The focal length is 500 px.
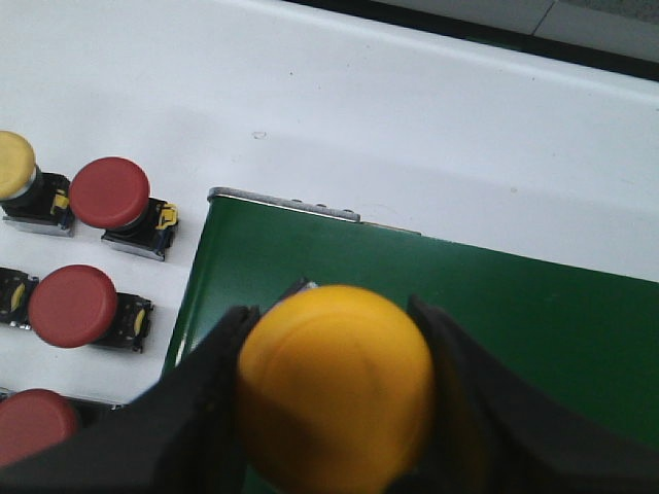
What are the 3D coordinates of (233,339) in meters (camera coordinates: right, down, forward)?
(-0.020, 0.023, 0.103)

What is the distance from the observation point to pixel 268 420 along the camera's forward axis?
93 millimetres

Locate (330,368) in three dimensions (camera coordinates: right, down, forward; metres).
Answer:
(0.000, 0.026, 0.093)

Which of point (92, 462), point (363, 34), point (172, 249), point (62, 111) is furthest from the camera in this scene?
point (363, 34)

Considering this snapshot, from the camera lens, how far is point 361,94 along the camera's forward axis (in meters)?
0.369

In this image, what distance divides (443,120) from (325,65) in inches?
3.77

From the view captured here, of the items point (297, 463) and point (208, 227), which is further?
point (208, 227)

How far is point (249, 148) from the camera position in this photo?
0.348 m

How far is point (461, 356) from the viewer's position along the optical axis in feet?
0.310

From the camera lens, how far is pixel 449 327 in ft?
0.351

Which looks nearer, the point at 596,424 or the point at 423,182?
the point at 596,424

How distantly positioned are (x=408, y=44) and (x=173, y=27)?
0.578 feet

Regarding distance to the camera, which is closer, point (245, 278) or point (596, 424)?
point (596, 424)

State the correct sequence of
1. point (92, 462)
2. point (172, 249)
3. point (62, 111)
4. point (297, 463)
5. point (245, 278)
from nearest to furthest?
point (92, 462) < point (297, 463) < point (245, 278) < point (172, 249) < point (62, 111)

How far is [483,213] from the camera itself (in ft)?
1.129

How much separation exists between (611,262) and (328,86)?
0.228 meters

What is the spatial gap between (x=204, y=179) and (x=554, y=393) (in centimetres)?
24.0

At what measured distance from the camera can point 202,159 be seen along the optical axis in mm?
342

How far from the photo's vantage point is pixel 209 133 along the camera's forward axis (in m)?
0.349

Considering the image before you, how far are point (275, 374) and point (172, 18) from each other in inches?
14.02

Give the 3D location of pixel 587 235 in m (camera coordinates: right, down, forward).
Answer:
(0.174, 0.007, 0.344)

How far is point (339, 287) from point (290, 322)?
0.54 inches

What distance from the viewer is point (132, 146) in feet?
1.119
